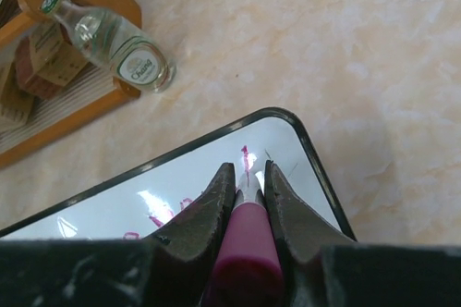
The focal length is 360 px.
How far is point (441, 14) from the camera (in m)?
0.330
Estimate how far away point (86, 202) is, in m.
0.252
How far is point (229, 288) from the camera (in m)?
0.073
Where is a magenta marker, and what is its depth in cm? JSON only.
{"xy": [245, 291], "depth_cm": 7.2}
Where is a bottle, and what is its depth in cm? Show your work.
Location: (107, 39)
Opposite edges: (92, 63), (122, 18)
Size in the image = sqrt((122 - 92)^2 + (63 - 18)^2) = 54 px
Actual size: about 6.3 cm
Depth = focal length * actual size / size in the image = 360 * 6.3 / 54 = 42.0 cm
